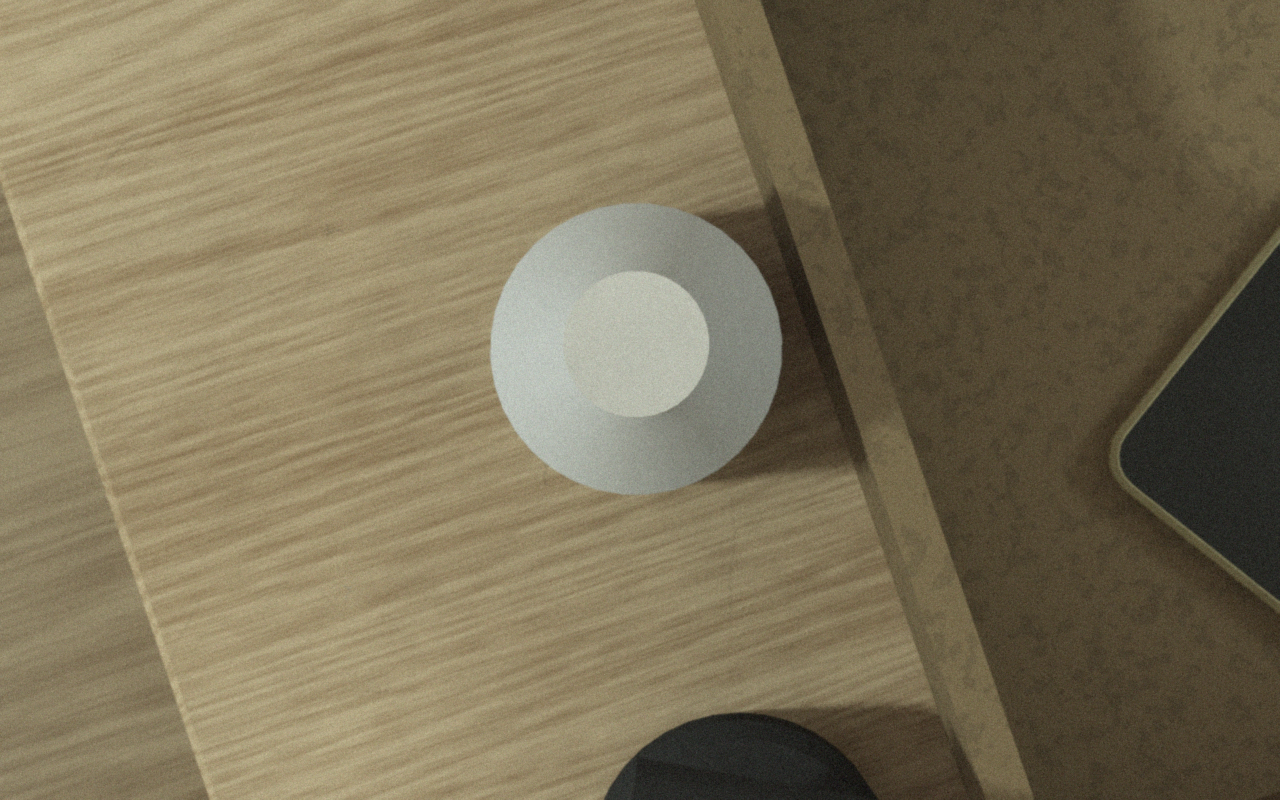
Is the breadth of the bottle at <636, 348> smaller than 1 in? No
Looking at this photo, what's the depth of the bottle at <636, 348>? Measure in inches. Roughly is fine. About 32 in
